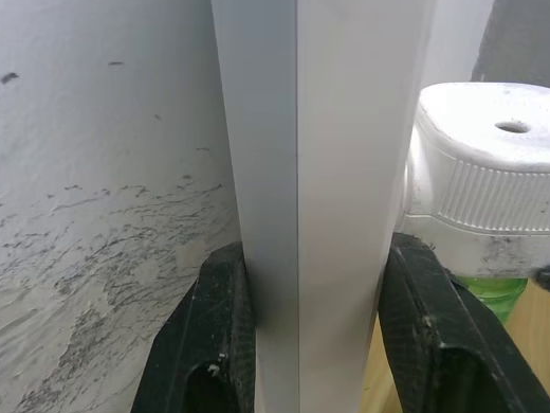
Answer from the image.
> Between the spot at <287, 114> and the spot at <334, 389>, what's closest to the camera?
The spot at <287, 114>.
> Q: distance between the spot at <334, 389> and the spot at <304, 61>?
3.1 in.
> Report the point-to-point distance between the spot at <287, 114> and the spot at <380, 193>.
0.8 in.
> From where this photo was taken, how far away is the spot at <380, 193>?
2.6 in.
